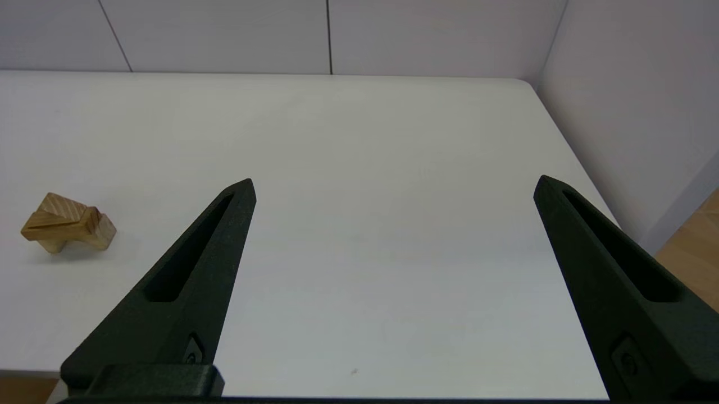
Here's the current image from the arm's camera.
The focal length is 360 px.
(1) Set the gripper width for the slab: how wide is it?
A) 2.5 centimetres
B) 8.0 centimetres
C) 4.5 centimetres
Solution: B)
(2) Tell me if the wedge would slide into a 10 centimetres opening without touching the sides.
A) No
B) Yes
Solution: B)
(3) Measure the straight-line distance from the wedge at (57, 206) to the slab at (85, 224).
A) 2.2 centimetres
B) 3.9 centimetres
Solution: B)
